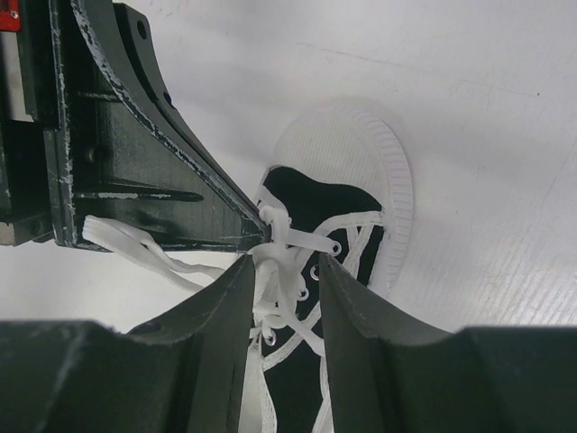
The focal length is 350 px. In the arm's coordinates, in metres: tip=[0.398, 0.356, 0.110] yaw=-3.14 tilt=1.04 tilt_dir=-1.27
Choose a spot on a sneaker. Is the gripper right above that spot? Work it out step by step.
Sneaker: pixel (337, 178)
Spot straight below the gripper: (352, 258)
Gap right in the image ≈ 0.004 m
Gap up in the image ≈ 0.046 m
Image right, in the arm's axes = (cos(yaw), sin(yaw)) = (cos(-3.14), sin(-3.14)) = (-1.000, -0.002)
Image up, in the arm's axes = (-sin(yaw), cos(yaw)) = (0.002, -1.000)
Move = gap right · image right + gap up · image up = 0.004 · (-1.000, -0.002) + 0.046 · (0.002, -1.000) = (-0.004, -0.046) m
Goal = tip + move = (0.398, 0.356) + (-0.004, -0.046) = (0.394, 0.310) m
Distance to move = √((-0.004)² + (-0.046)²) = 0.046 m
Lined up (within 0.02 m)? 0.046 ≥ 0.02, so no
